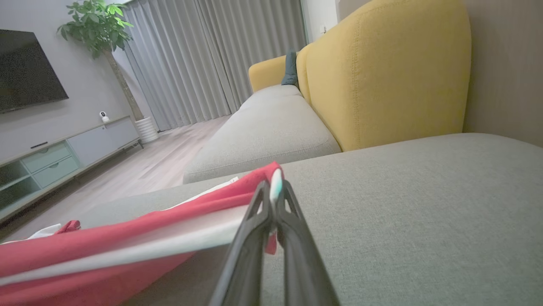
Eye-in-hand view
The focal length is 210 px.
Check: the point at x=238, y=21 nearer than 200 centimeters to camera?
no
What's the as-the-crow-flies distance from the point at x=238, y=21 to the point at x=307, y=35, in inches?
approx 43.4 inches
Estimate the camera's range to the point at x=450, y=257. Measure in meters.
It's about 0.199 meters away.
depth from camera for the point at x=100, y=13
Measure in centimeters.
Close to 255.4 centimeters.
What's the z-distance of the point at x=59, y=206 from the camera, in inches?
Roughly 68.6 inches.
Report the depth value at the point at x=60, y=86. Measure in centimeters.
Estimated at 221.9 centimeters.
